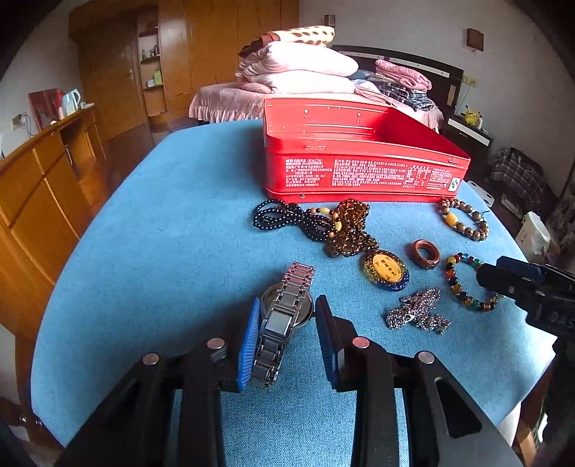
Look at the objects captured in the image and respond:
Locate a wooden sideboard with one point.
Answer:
(54, 180)

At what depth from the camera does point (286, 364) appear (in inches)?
4.46

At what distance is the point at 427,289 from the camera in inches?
5.40

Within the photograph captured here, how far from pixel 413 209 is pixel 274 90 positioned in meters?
1.07

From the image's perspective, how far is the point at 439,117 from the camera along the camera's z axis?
1.49 metres

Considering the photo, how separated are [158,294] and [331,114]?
384 millimetres

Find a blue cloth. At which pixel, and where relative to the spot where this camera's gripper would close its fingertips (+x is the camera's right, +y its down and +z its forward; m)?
(162,252), offset (-0.108, -0.028, 0.040)

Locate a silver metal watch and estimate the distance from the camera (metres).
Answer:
[277, 327], 0.105 metres

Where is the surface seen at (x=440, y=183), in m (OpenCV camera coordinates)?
(0.178, -0.072, 0.206)

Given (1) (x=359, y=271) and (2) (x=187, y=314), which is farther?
(1) (x=359, y=271)

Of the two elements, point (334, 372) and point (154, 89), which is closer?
point (334, 372)

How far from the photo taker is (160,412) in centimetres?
4.4

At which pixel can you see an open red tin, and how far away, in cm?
(359,172), 19.4 cm

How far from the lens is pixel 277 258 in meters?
0.17

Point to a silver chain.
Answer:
(417, 314)

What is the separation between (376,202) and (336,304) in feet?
0.43

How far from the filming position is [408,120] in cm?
29.6

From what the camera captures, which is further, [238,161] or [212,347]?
[238,161]

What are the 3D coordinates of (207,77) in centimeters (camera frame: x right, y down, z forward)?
(-115.2, -241.7, 236.7)

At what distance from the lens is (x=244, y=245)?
17.6 centimetres

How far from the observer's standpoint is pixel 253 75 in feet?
3.28

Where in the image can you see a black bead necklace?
[284, 216]

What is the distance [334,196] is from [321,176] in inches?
1.12
